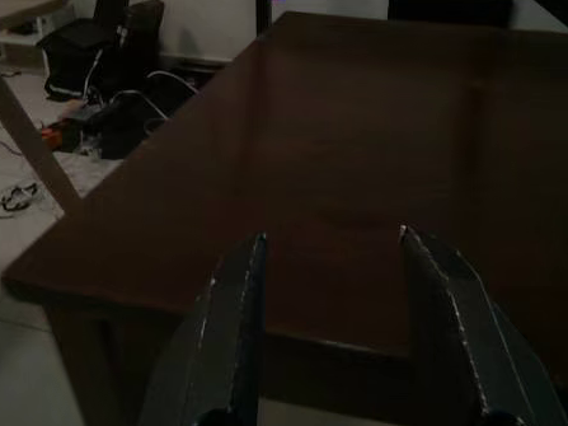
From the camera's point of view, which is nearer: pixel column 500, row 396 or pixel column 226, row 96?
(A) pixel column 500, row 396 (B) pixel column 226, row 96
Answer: A
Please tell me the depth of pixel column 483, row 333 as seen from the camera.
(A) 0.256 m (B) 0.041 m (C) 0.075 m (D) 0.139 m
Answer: C
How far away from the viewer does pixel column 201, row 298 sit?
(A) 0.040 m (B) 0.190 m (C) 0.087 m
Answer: C
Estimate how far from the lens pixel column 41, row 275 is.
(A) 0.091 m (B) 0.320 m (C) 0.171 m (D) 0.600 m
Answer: B
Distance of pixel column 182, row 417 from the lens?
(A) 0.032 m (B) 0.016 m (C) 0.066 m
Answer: C
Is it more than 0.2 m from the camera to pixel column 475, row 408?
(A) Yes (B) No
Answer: B
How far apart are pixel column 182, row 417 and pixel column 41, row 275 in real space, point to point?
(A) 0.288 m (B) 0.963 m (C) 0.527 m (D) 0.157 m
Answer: A
